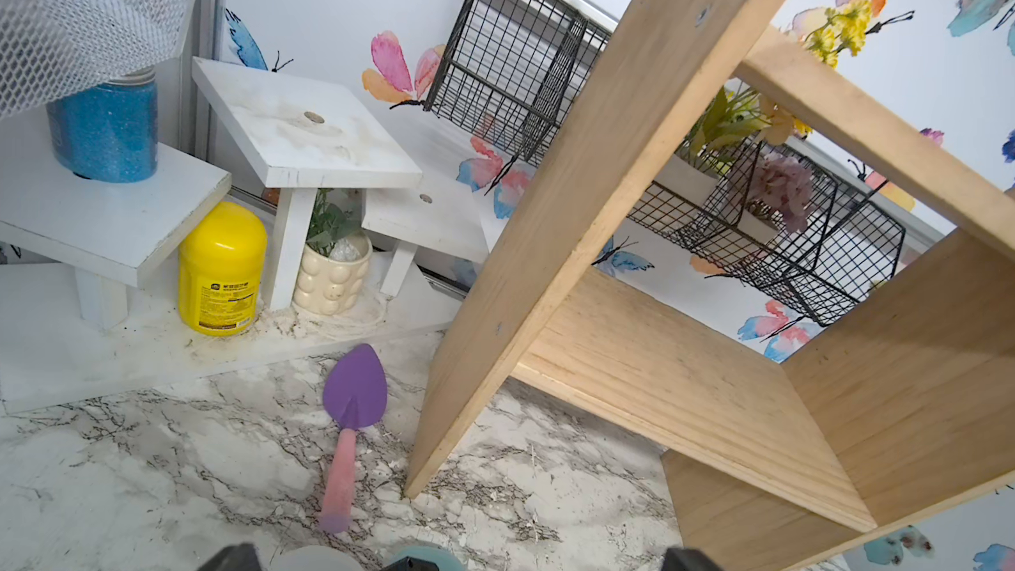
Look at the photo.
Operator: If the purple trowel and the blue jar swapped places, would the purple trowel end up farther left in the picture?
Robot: yes
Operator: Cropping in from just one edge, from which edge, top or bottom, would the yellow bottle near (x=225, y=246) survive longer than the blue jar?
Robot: top
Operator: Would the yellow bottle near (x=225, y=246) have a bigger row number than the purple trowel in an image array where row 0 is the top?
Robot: no
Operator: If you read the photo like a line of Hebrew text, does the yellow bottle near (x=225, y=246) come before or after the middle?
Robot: after
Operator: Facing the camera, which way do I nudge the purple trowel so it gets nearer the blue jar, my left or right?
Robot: right
